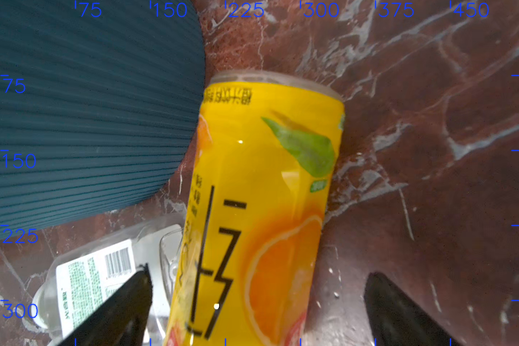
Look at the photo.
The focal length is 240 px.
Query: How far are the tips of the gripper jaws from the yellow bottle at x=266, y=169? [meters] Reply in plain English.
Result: I estimate 0.043 m.
